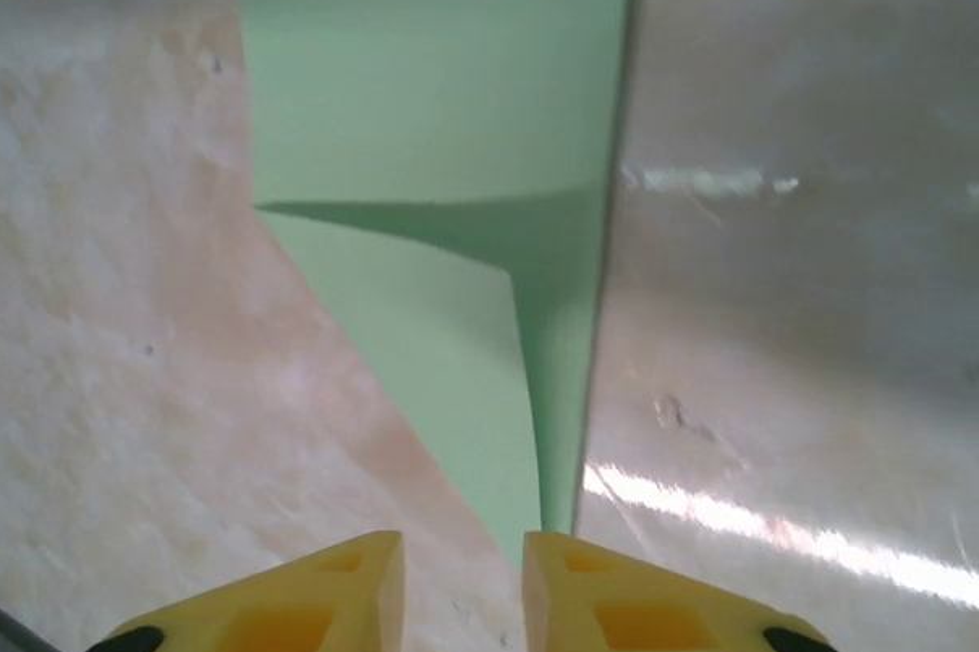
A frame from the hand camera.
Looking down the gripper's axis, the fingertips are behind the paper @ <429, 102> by 85 mm.
